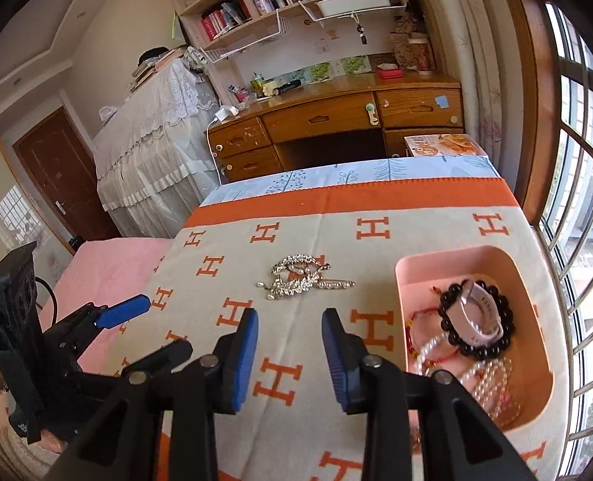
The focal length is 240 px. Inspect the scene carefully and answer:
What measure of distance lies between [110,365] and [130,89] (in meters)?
1.830

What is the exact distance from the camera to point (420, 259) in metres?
0.213

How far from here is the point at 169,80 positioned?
1.005 metres

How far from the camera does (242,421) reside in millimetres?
189

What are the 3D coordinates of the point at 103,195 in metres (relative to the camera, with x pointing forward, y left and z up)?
(1.724, 1.805, 0.450)

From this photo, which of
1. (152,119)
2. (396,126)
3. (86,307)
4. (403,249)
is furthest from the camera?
(152,119)

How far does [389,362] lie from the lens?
0.249 feet

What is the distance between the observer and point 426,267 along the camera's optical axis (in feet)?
0.720

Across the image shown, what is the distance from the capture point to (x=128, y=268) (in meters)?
0.774

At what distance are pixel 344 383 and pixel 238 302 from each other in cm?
25.9

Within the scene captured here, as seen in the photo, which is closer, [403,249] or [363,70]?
[403,249]

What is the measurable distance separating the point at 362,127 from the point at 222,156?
710 mm

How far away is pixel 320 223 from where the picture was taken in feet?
1.209

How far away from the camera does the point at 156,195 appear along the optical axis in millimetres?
1402

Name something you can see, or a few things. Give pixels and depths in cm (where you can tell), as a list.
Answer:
- pale watch (480,311): 18.4 cm
- black bead bracelet (502,335)
- tray (401,272): 22.2 cm
- box (443,145): 60.5 cm

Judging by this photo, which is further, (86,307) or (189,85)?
(189,85)

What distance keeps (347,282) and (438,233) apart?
13.9 cm

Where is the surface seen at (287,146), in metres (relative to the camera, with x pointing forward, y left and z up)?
(1.077, 0.041, 0.445)
